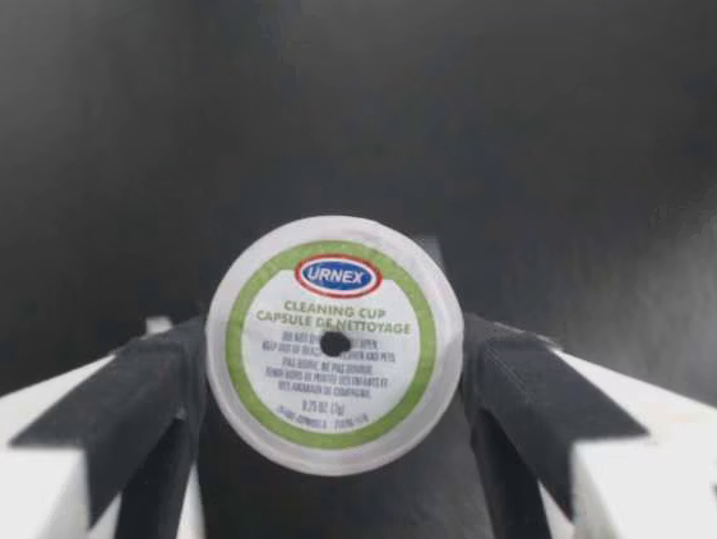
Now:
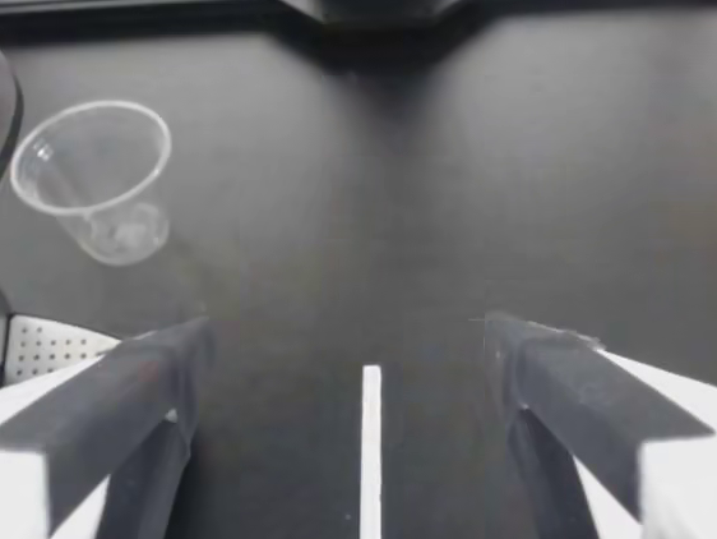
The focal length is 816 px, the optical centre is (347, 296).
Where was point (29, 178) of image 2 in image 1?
out of view
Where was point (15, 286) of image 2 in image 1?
out of view
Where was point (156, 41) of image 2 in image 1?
out of view
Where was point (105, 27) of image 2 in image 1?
out of view
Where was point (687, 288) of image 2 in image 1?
[604, 187]
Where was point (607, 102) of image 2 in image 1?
out of view
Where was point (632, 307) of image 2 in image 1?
[535, 224]
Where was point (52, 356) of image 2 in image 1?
out of view
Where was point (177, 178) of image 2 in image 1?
out of view
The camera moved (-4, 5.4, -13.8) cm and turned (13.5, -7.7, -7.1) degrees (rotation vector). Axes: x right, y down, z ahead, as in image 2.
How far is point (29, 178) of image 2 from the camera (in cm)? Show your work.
Match in image 1: out of view, so can't triangulate
Estimated depth ≈ 47.3 cm
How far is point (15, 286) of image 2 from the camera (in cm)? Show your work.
Match in image 1: out of view, so can't triangulate
Estimated depth ≈ 50.7 cm
